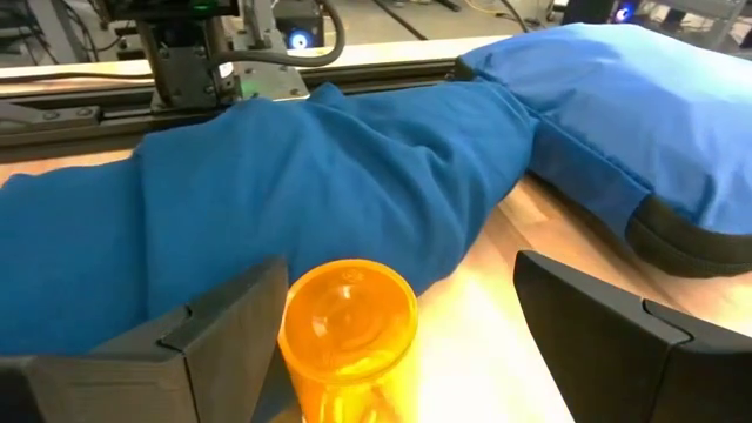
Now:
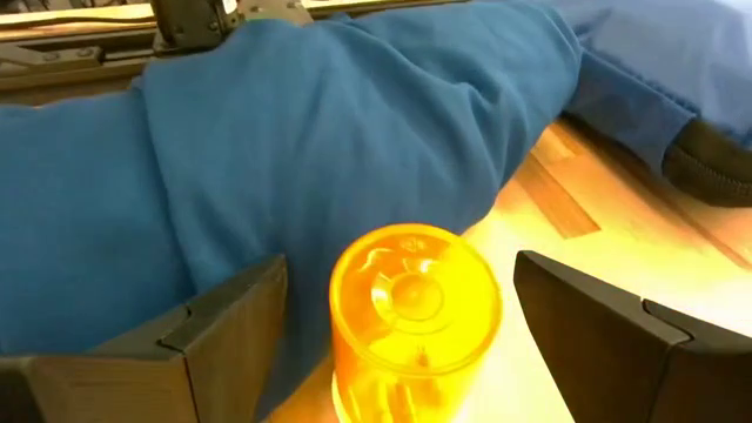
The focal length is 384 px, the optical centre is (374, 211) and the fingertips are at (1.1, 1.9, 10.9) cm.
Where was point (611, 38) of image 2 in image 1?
[577, 115]
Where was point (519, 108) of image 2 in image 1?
[477, 166]
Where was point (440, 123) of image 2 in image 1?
[398, 178]
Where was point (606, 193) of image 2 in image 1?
[575, 253]
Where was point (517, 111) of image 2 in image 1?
[475, 168]
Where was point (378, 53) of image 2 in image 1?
[346, 124]
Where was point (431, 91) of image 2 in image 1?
[391, 151]
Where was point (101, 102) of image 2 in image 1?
[103, 170]
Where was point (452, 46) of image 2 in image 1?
[412, 117]
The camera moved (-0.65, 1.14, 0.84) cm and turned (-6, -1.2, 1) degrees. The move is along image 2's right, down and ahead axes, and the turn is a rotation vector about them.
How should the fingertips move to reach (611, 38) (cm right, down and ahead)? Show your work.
In image 1: (577, 115)
Lens distortion: small
Corrected for the turn = (577, 115) rotated by (6, 1.2, -1) degrees = (592, 66)
Parallax in y = 66 - 38 = 28 px
Pixels from centre = 66 - 211 = -145 px
Depth = (focal length * move down - pixels from centre * move ahead) / parallax = (384 * 1.14 - (-145) * 0.84) / 28 = (437.76 - (-121.8)) / 28 = 559.56 / 28 = 20.0 cm
Right of the camera ~ 12.5 cm
Down from the camera ~ -9.2 cm
Offset = (right, down, depth) - fingertips = (12.5, -9.2, 20.0) - (1.1, 1.9, 10.9) = (11.4, -11.1, 9.1) cm
Would the fingertips close on that exact spot? no
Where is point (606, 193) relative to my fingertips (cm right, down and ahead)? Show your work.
In image 1: (575, 253)
Lens distortion: small
Corrected for the turn = (575, 253) rotated by (6, 1.2, -1) degrees = (585, 209)
Parallax in x = 585 - 606 = -21 px
Pixels from centre = 585 - 374 = 211 px
Depth = (focal length * move right - pixels from centre * move ahead) / parallax = (384 * (-0.65) - 211 * 0.84) / (-21) = (-249.6 - 177.24) / (-21) = -426.84 / (-21) = 20.3 cm
Right of the camera = (x - centre x) * depth / focal length = (606 - 374) * 20.3 / 384 = 12.3 cm
Down from the camera = (y - centre y) * depth / focal length = (193 - 211) * 20.3 / 384 = -1.0 cm
Offset = (right, down, depth) - fingertips = (12.3, -1.0, 20.3) - (1.1, 1.9, 10.9) = (11.2, -2.9, 9.4) cm
Would the fingertips close on that exact spot? no
